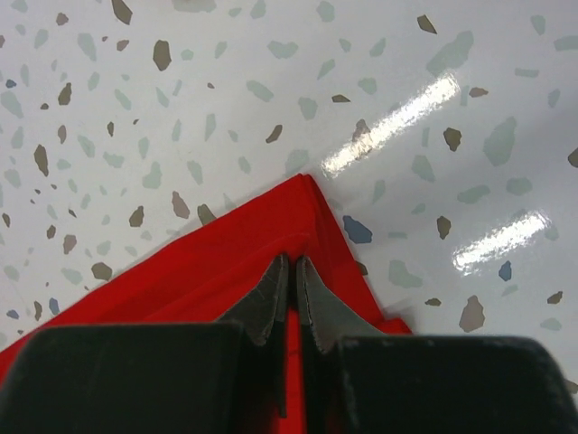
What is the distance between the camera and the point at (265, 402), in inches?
2.4
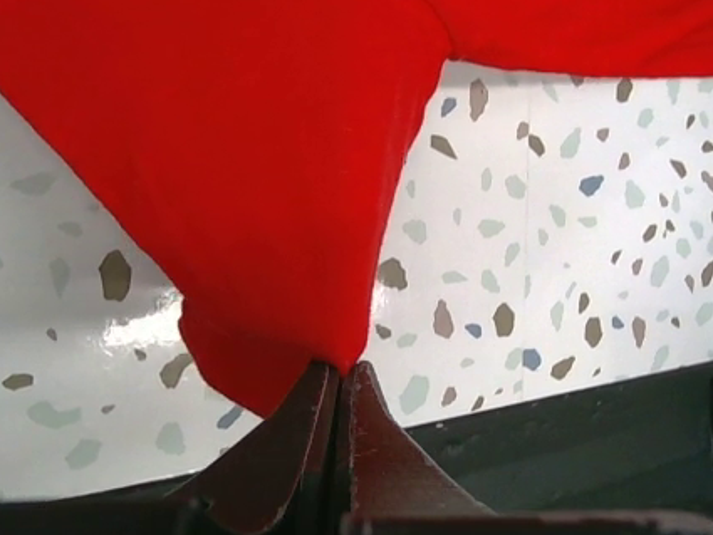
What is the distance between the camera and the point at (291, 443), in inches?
3.7
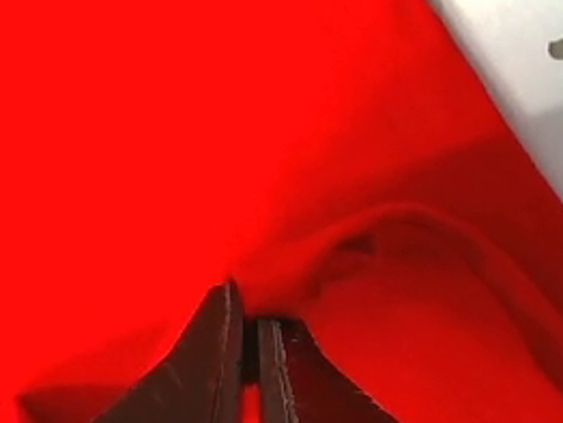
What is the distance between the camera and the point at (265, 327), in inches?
4.7
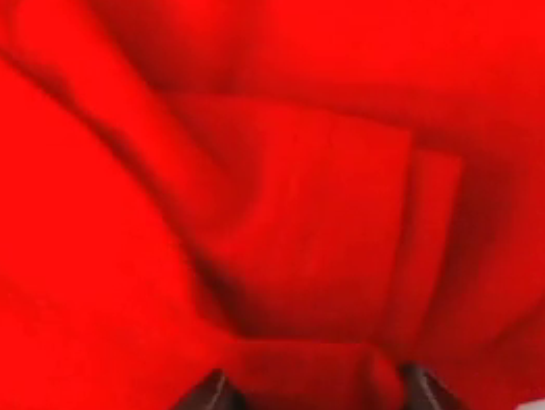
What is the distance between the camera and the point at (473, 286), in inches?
5.8
